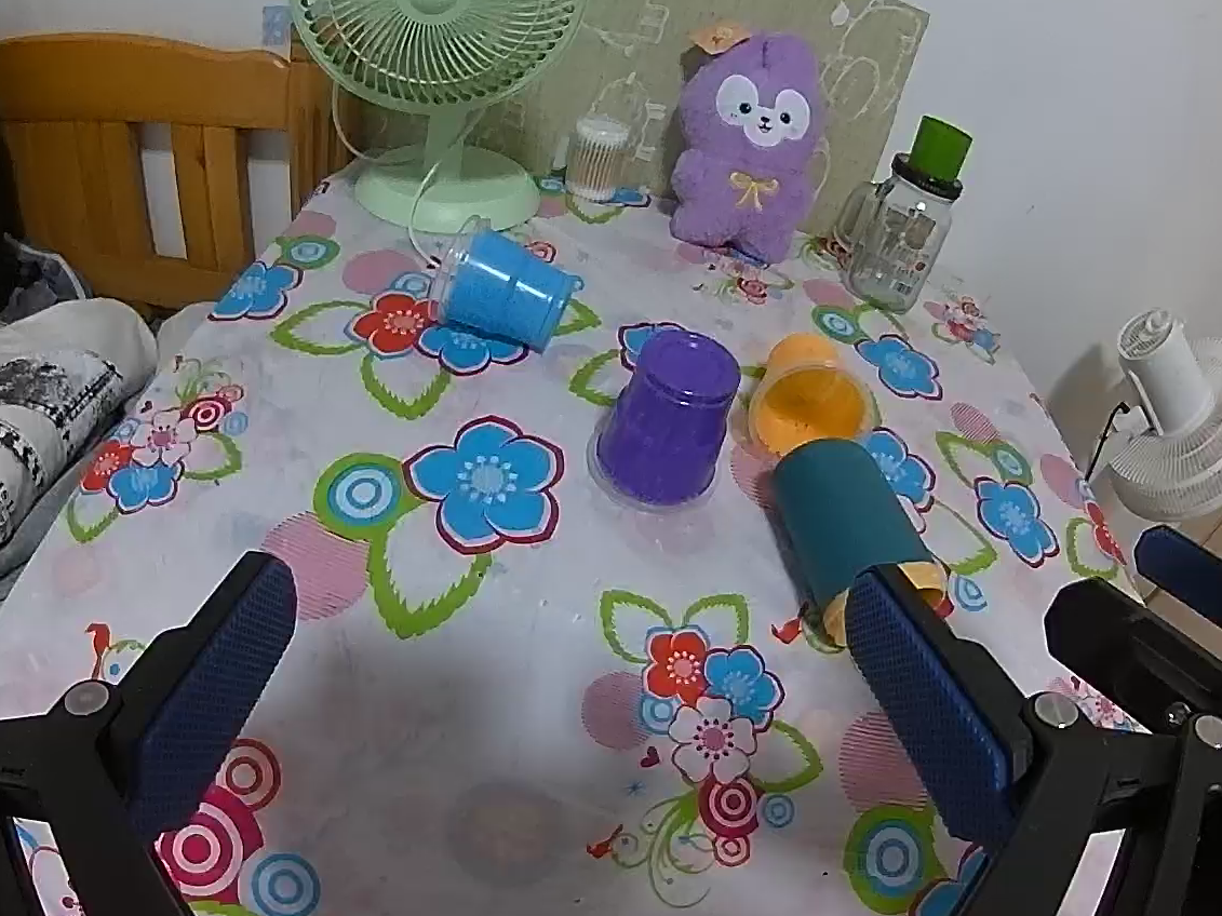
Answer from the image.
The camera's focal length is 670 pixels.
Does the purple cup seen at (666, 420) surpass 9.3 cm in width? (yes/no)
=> No.
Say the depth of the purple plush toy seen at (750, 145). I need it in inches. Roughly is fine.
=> 22 in.
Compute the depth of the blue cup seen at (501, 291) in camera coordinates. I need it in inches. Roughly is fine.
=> 17 in.
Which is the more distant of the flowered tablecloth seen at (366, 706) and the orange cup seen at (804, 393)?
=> The orange cup.
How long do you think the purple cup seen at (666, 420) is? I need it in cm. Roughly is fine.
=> 9 cm.
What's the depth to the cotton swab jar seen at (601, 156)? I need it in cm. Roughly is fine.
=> 63 cm.
